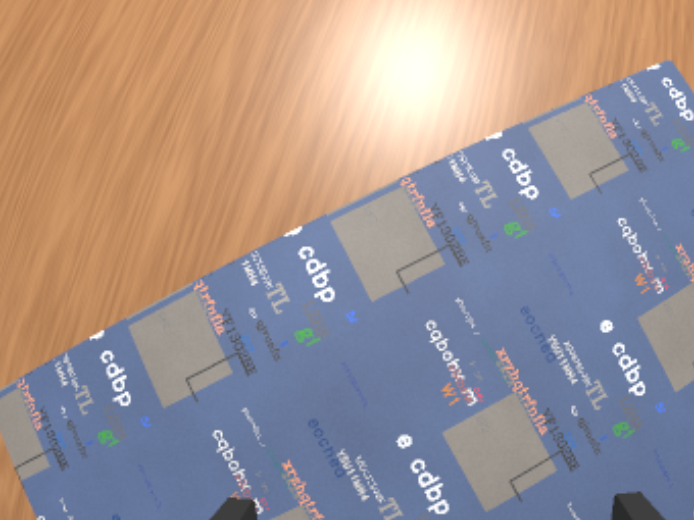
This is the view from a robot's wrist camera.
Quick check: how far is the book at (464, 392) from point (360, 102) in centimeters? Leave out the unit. 10.4
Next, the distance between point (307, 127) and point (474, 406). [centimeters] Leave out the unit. 10.6
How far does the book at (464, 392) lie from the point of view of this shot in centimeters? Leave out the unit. 15.0
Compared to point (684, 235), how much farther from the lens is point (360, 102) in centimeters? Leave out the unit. 4.0
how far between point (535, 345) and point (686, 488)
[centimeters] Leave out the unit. 6.4
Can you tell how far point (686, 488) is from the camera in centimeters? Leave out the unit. 14.0
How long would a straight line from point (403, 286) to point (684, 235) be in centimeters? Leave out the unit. 8.8
